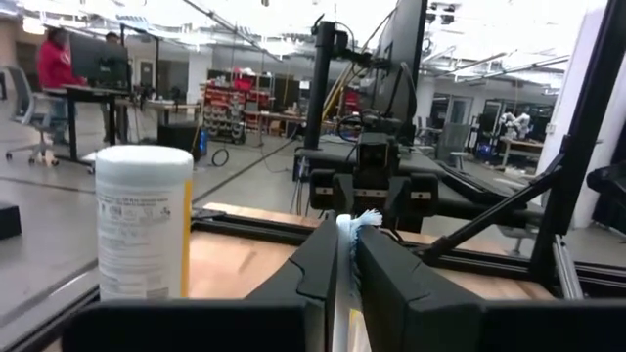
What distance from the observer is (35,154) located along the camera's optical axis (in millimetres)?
3656

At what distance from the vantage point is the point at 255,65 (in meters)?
5.18

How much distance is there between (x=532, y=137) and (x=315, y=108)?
16.843 ft

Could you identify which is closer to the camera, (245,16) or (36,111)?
(36,111)

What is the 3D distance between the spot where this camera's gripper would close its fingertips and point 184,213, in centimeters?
33.6

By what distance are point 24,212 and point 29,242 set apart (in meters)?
0.59

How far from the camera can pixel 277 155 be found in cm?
515.9

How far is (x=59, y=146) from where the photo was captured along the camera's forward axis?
389.9 centimetres

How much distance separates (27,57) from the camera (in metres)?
4.69

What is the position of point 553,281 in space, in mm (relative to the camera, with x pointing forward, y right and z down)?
(603, 457, 197)

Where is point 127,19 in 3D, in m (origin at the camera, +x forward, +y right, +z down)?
(4.786, -2.874, -2.444)

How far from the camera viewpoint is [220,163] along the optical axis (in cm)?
446.4

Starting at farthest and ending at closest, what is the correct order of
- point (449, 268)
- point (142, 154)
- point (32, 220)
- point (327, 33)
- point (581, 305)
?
1. point (32, 220)
2. point (327, 33)
3. point (449, 268)
4. point (142, 154)
5. point (581, 305)

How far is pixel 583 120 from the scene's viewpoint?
538 millimetres

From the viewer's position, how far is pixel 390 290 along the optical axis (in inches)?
2.63

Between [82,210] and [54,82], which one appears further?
[54,82]

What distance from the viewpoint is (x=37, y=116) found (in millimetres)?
3781

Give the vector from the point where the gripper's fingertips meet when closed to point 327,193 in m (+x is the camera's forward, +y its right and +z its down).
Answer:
(0.379, 0.007, 0.003)

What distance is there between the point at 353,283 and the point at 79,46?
4.16 meters

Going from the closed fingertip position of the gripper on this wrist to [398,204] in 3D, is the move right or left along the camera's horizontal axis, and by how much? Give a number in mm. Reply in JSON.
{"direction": "right", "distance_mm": 104}

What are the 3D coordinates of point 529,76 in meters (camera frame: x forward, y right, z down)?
(4.821, 3.288, -1.573)

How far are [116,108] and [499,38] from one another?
206.39 inches

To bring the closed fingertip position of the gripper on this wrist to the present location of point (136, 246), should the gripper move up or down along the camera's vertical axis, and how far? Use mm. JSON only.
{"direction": "down", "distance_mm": 59}

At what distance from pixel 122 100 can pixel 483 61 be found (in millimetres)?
4922

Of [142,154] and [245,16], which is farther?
[245,16]

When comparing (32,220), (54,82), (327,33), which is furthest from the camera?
(54,82)

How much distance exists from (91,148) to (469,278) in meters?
4.45
